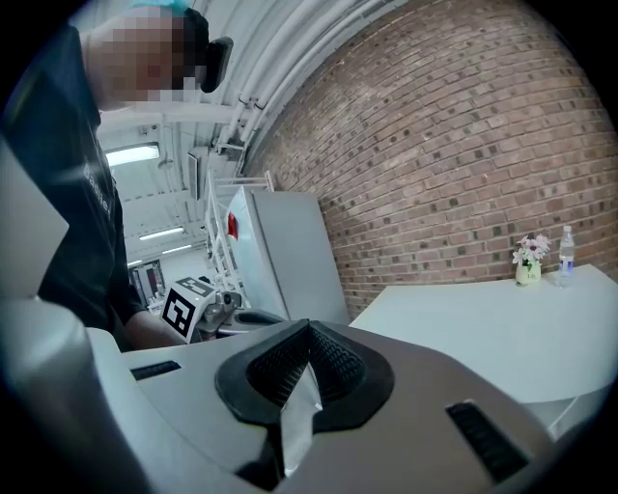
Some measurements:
Compute the depth of the spot at pixel (291, 156) in camera coordinates. In meters, please. Tell me briefly. Answer: Close to 1.18 meters.
Compute the depth of the spot at pixel (378, 168) in camera coordinates. In meters, please. Tell me briefly. Answer: Close to 0.72 meters.
Compute the depth of the spot at pixel (397, 205) in camera coordinates. In meters, please. Tell me briefly. Answer: Close to 0.71 meters.
Compute the depth of the spot at pixel (346, 117) in camera coordinates. In meters, please. Tell me briefly. Answer: Close to 0.75 meters.
